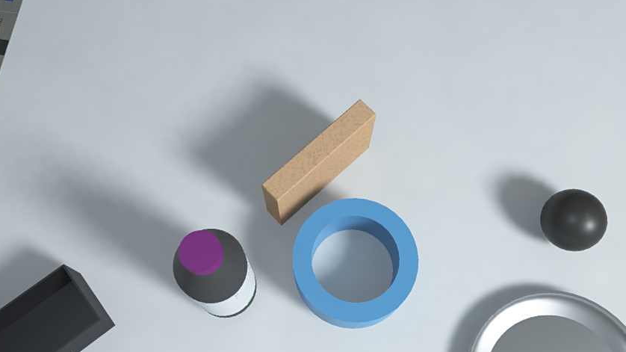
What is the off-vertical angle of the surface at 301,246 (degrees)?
about 90 degrees

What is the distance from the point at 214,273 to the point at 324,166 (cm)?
about 15.2 cm

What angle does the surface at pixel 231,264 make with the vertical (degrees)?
about 27 degrees

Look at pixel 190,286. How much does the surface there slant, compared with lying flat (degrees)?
about 63 degrees

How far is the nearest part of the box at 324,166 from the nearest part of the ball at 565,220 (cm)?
about 17.0 cm

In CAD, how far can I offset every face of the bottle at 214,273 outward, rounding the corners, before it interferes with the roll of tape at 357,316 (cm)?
about 3.5 cm

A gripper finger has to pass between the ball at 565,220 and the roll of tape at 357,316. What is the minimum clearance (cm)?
about 12.1 cm

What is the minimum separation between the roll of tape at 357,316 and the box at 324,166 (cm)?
about 2.1 cm

